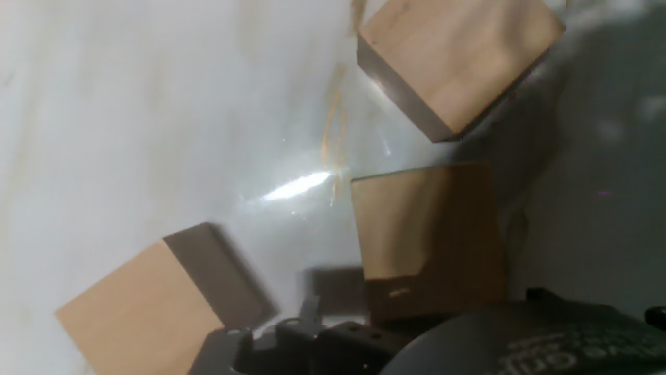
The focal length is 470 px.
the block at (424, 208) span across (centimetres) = 6
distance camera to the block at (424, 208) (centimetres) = 19
